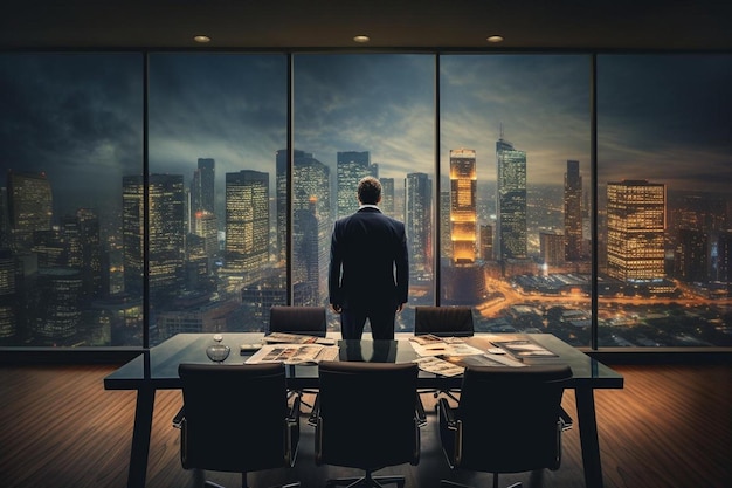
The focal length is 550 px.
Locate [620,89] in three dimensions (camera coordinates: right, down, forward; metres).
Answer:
(2.56, -1.55, 5.53)

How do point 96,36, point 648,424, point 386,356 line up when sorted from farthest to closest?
point 96,36 → point 648,424 → point 386,356

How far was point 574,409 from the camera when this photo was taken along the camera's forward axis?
168 inches

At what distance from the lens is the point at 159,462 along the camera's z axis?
3.29m

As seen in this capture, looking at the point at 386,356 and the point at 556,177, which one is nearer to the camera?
the point at 386,356

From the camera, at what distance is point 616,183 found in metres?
5.55

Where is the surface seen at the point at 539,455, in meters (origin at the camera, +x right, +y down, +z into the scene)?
(0.73, 0.89, 2.31)

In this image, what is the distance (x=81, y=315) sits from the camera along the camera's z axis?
18.4 feet

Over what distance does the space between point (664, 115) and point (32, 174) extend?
649 cm

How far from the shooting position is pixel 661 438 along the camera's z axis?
3.67 meters

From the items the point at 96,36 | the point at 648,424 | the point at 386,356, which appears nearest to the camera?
the point at 386,356

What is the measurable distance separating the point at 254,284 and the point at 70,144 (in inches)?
93.4

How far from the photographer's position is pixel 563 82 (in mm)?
5473

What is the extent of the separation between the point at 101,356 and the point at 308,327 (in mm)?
3015

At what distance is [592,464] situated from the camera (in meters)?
2.58

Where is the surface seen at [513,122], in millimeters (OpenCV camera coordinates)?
(1464, -1203, 5434)

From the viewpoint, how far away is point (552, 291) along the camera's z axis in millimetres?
5500

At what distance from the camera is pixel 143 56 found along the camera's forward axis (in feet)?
17.9

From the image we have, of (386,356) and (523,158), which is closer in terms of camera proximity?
(386,356)

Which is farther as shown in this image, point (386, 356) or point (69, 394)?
point (69, 394)

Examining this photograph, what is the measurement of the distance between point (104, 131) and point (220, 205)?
1423 mm

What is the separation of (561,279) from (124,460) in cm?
416

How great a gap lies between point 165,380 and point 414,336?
5.07 ft
